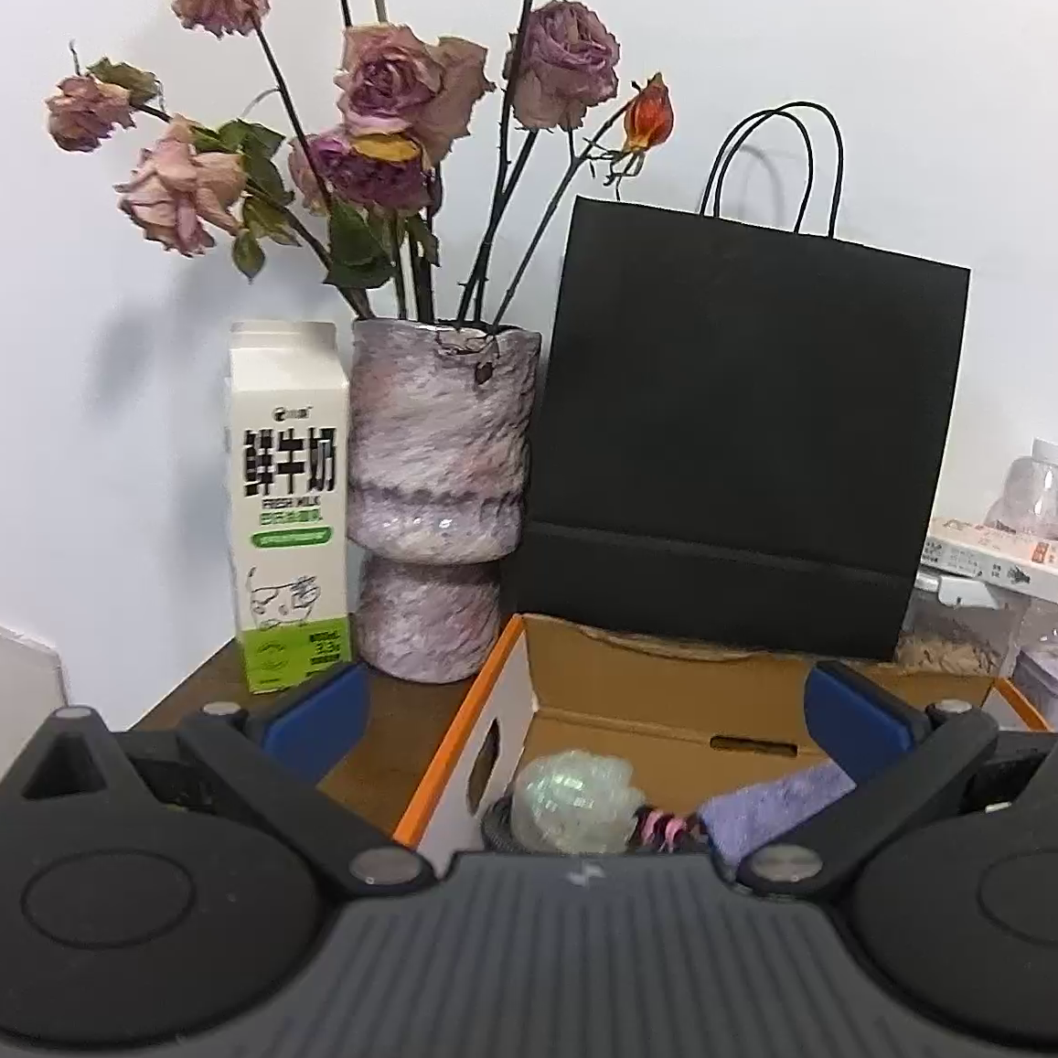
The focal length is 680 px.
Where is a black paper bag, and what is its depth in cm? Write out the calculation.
Pixel: (739, 439)
Endpoints: (702, 640), (774, 229)
Size in the image = √((774 - 702)² + (640 - 229)²) = 417 px
Actual size ≈ 26.1 cm
Depth = focal length · actual size / size in the image = 680 · 26.1 / 417 = 42.6 cm
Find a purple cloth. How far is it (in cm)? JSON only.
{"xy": [775, 809], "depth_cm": 32.9}
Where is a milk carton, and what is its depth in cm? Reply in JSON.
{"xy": [286, 512], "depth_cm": 38.7}
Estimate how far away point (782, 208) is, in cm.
47.8
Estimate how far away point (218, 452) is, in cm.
54.9
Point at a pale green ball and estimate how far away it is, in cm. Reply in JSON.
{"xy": [579, 800], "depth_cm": 27.8}
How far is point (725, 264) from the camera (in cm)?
38.7
